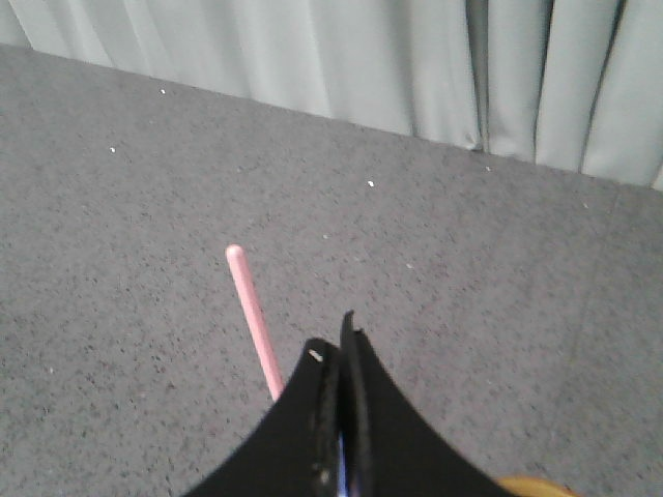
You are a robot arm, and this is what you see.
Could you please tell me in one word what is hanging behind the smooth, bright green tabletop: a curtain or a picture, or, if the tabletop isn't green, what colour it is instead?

Grey

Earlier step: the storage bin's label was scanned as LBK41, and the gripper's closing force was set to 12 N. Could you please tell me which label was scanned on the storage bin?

LBK41

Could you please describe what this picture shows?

A black gripper is over a dark speckled surface with a thin pink stick on it, with a partly visible blue thing behind the gripper, a yellow-orange curved edge at the bottom and a pale curtain at the back.

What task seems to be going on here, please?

Possibly handling tabletop objects

What's the depth to the chopstick at (253, 320) (millimeters)? A rough figure will do.

265 mm

